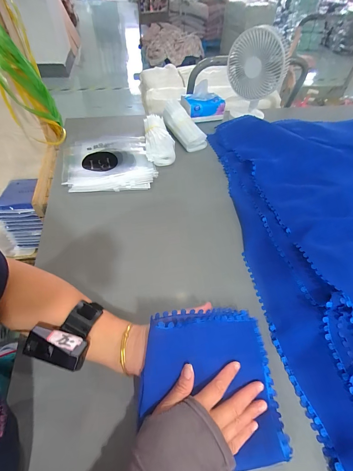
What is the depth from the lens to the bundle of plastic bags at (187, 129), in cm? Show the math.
Edges: (166, 103), (203, 149)
Real size across the line of sight ≈ 19.1 cm
Size in the image = sqrt((203 - 166)^2 + (149 - 103)^2) = 59 px
Focal length ≈ 230 px
Distance = focal length * real size / size in the image = 230 * 19.1 / 59 = 74.5 cm
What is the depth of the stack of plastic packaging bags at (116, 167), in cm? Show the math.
Edges: (61, 176), (158, 171)
Real size across the line of sight ≈ 27.5 cm
Size in the image = sqrt((158 - 61)^2 + (176 - 171)^2) = 97 px
Distance = focal length * real size / size in the image = 230 * 27.5 / 97 = 65.2 cm
